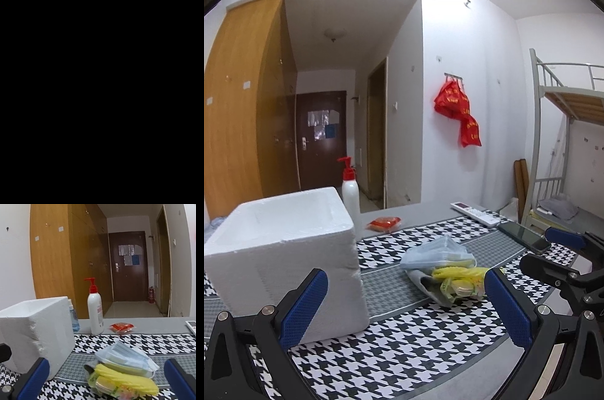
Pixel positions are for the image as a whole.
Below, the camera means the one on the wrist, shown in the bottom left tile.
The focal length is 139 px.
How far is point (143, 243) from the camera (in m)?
3.336
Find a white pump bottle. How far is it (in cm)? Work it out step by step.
Location: (95, 312)
Edge pixels: (91, 277), (98, 334)
Size in pixels = √((98 − 91)² + (334 − 277)²) = 57 px
Actual size ≈ 20.0 cm
Depth = focal length × actual size ÷ size in pixels = 139 × 20.0 ÷ 57 = 48.8 cm
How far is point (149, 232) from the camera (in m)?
3.178
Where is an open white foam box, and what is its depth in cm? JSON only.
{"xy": [36, 332], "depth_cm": 24.2}
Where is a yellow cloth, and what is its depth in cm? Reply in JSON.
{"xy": [128, 379], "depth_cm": 21.9}
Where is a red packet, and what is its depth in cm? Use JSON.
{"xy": [121, 327], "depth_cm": 48.4}
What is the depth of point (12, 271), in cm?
121.5
